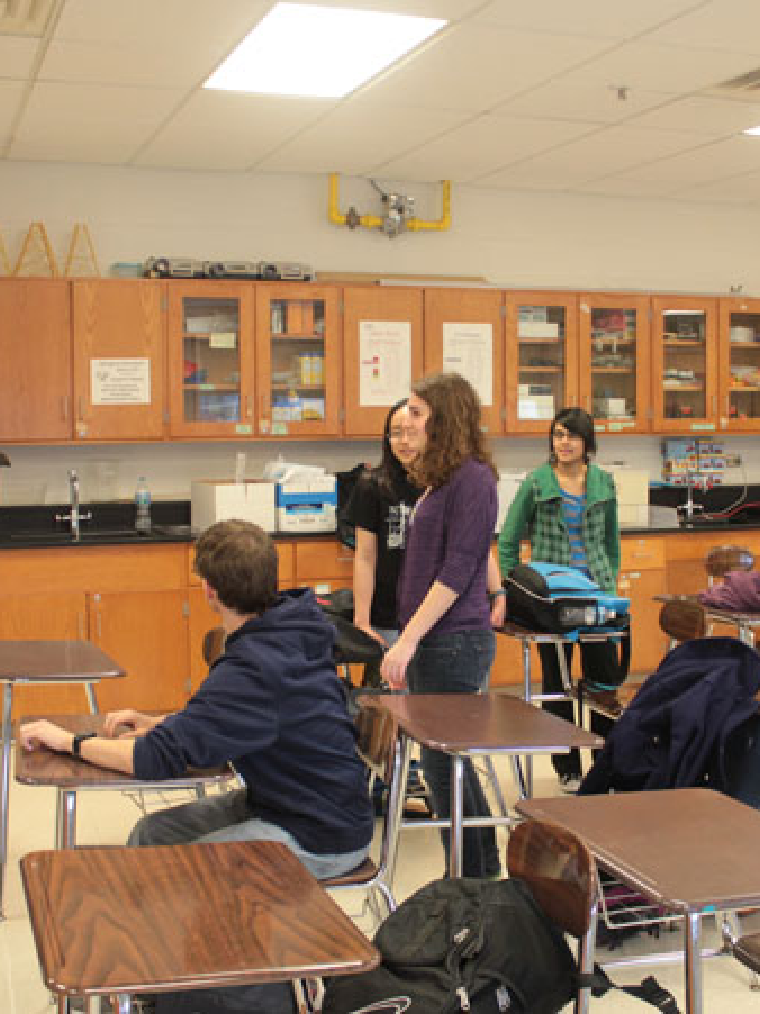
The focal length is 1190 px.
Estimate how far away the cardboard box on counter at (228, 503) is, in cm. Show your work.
Endpoints: (190, 507), (275, 507)
True span ≈ 39.9 cm
Span in the image = 275 − 190 = 85 px
Distance = focal length × true span / span in the image = 1190 × 39.9 / 85 = 558.6 cm
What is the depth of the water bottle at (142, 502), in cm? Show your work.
Endpoints: (143, 477), (143, 533)
True span ≈ 27.4 cm
Span in the image = 533 − 477 = 56 px
Distance = focal length × true span / span in the image = 1190 × 27.4 / 56 = 582.2 cm
